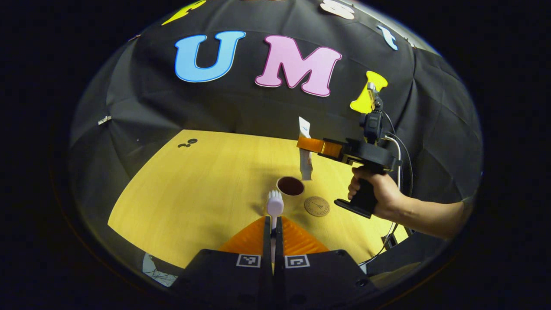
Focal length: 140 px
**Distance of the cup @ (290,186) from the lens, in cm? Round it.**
37 centimeters.

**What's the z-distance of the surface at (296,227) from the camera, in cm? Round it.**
11 centimeters.

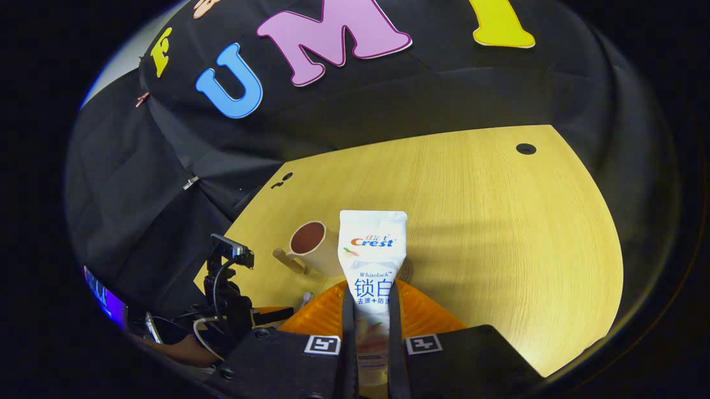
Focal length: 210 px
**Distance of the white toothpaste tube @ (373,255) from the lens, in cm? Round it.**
13 centimeters.

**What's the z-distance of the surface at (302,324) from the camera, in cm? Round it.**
8 centimeters.

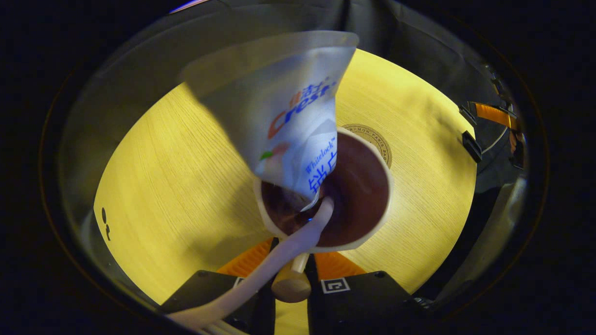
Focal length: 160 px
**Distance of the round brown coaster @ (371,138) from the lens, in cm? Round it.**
20 centimeters.

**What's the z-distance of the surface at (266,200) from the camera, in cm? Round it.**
9 centimeters.

